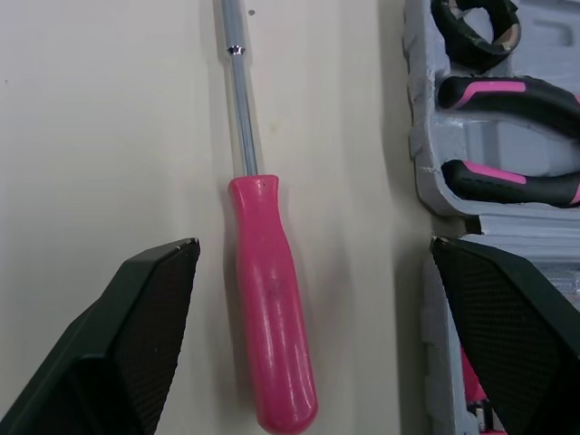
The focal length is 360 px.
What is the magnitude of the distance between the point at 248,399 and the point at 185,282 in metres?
0.063

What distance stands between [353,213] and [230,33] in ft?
0.304

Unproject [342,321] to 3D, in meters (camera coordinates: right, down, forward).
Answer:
(0.021, 0.041, 0.141)

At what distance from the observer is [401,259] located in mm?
148

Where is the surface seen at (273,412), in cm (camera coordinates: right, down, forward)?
(-0.5, 6.2, 11.3)

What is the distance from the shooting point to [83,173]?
0.443 ft

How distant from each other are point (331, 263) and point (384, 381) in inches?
1.98

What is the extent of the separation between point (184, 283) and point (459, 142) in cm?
12.8

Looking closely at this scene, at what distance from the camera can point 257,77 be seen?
6.12 inches

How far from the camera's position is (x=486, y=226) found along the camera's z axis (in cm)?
14.1

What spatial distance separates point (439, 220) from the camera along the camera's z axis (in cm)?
15.2

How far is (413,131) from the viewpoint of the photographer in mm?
150

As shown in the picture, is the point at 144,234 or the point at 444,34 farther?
the point at 444,34

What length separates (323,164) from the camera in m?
0.154

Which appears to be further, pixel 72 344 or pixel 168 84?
pixel 168 84

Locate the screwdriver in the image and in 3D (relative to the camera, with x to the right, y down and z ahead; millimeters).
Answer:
(271, 298), at (-6, 27, 121)

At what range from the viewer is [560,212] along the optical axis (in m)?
0.150

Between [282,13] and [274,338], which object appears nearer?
[274,338]
